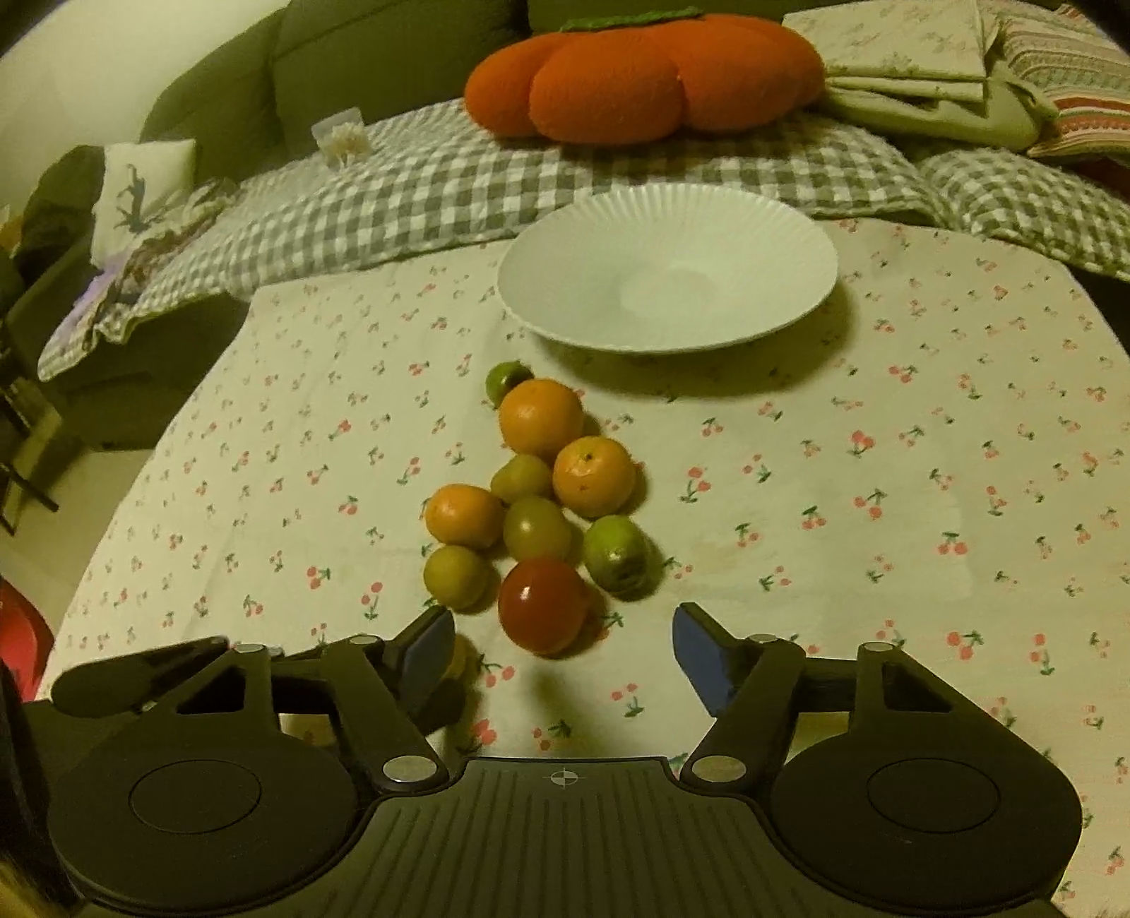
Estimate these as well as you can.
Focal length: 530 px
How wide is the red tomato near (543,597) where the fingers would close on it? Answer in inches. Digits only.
1.3
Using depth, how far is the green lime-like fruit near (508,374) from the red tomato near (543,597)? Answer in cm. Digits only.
13.0
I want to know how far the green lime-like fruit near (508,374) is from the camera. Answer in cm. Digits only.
26.9
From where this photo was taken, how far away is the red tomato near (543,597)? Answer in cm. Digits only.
18.6
